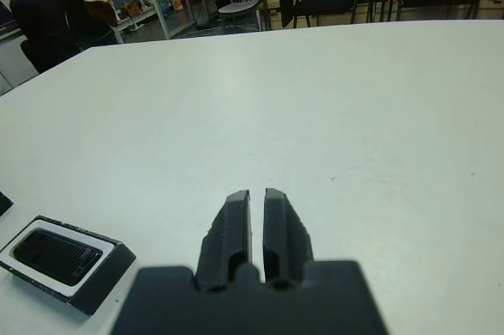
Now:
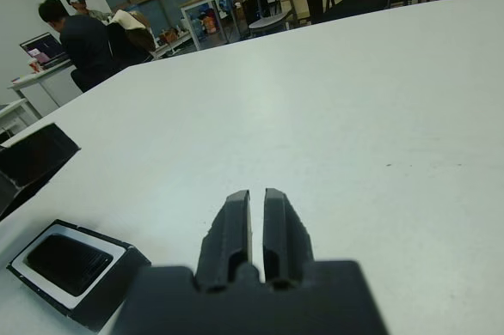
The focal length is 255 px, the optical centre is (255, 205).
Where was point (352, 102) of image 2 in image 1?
[311, 117]
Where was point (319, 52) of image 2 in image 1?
[286, 62]
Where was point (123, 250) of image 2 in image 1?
[112, 246]
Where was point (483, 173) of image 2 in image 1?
[401, 189]
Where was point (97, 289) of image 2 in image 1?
[91, 279]
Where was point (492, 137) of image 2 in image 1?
[412, 159]
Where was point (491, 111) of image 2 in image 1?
[415, 136]
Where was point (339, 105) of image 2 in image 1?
[300, 118]
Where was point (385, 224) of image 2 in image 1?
[328, 226]
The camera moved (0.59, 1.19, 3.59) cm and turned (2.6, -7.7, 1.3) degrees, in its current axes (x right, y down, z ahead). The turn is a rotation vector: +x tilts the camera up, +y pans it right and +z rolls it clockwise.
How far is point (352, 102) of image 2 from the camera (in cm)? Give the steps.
Same point in image 1: (311, 117)
Lens distortion: small
Corrected for the turn = (311, 117) rotated by (-2.6, 7.7, -1.3) degrees = (345, 125)
Disparity in y = 125 - 102 = 23 px
Pixels from centre = 125 - 205 = -80 px
Depth = (focal length · move down - pixels from centre · move ahead) / disparity = (255 · 1.19 - (-80) · 3.59) / 23 = (303.45 - (-287.2)) / 23 = 590.65 / 23 = 25.7 cm
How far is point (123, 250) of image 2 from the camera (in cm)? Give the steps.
Same point in image 1: (112, 246)
Lens distortion: small
Corrected for the turn = (112, 246) rotated by (-2.6, 7.7, -1.3) degrees = (154, 258)
Disparity in x = 154 - 123 = 31 px
Pixels from centre = 154 - 255 = -101 px
Depth = (focal length · move right - pixels from centre · move ahead) / disparity = (255 · 0.59 - (-101) · 3.59) / 31 = (150.45 - (-362.59)) / 31 = 513.04 / 31 = 16.5 cm
